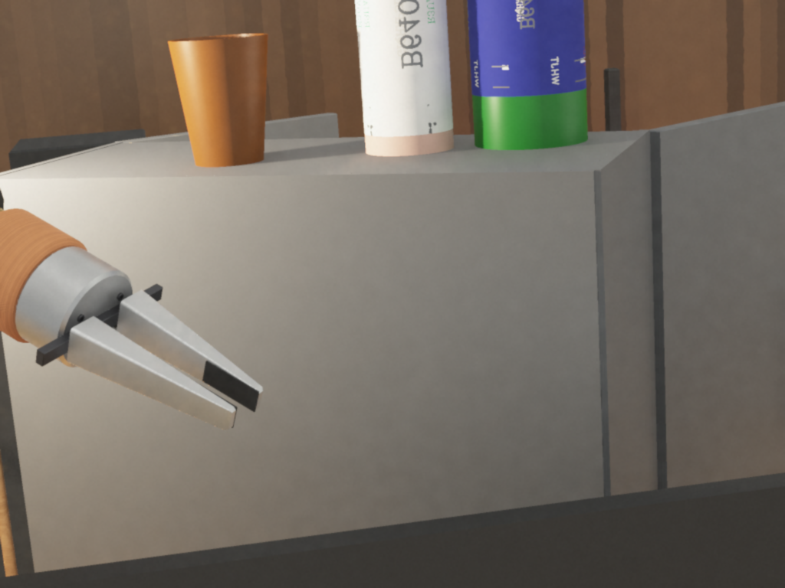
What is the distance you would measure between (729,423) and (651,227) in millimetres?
216

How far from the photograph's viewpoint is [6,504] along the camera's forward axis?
1273mm

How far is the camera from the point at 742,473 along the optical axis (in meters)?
1.22

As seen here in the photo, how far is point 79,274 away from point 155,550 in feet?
1.21

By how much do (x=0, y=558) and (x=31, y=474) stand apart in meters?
0.75

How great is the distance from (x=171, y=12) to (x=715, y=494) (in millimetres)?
2963

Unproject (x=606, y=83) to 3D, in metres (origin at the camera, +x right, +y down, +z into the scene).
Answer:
(0.559, -0.549, 3.532)

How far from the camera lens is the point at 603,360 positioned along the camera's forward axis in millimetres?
926

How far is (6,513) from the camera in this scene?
127.4 centimetres

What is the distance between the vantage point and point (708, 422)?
1173mm

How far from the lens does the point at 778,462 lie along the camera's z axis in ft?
4.14

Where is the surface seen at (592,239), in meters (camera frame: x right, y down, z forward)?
(0.134, -0.037, 0.904)

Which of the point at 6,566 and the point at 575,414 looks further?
the point at 6,566

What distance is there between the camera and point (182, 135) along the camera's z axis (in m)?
1.28

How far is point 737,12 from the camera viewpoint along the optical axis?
3737 millimetres

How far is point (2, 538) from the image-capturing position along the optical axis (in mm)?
1278

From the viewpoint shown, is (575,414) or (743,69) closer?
(575,414)

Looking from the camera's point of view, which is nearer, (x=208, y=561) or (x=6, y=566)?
(x=208, y=561)

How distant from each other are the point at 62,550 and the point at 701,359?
1.833 ft

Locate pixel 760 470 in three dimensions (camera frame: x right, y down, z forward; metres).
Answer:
(0.337, 0.162, 1.241)

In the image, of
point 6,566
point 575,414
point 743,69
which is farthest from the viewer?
point 743,69

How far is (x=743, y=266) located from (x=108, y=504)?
575mm

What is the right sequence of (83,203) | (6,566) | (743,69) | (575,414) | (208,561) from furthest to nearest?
(743,69) > (6,566) > (83,203) > (575,414) > (208,561)
